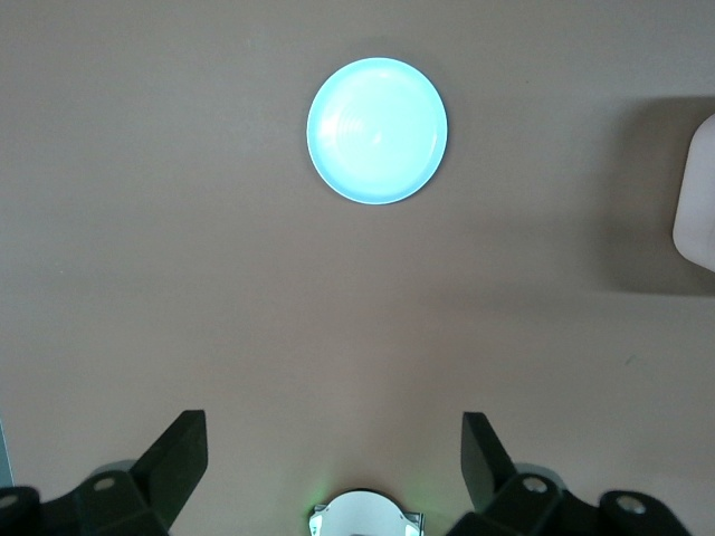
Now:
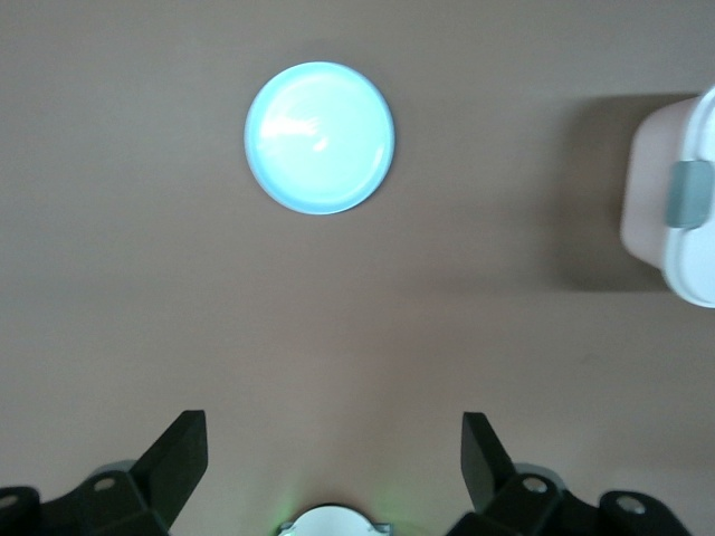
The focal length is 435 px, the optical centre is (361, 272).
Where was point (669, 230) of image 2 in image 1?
out of view
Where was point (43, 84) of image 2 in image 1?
[123, 74]
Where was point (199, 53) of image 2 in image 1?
[266, 47]
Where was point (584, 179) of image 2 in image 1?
[637, 180]
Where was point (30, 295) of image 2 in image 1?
[97, 269]
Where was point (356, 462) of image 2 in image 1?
[391, 450]
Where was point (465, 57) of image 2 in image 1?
[522, 56]
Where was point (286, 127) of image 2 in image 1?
[344, 120]
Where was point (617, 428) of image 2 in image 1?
[658, 434]
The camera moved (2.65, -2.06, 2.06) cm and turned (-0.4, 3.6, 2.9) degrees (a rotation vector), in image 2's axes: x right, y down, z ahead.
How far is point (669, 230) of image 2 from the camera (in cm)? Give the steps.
Match in image 1: out of view, so can't triangulate
Depth by eye ≈ 44.1 cm
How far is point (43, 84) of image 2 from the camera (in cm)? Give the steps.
Match in image 1: (123, 74)
Lens distortion: small
Without the rotation = (123, 74) rotated by (0.4, -3.6, -2.9) degrees = (75, 76)
Disparity in x = 75 - 43 = 32 px
Pixels from centre = 75 - 361 = -286 px
Depth = (focal length * move right - pixels from centre * move ahead) / disparity = (435 * 2.65 - (-286) * 2.06) / 32 = (1152.75 - (-589.16)) / 32 = 1741.91 / 32 = 54.4 cm
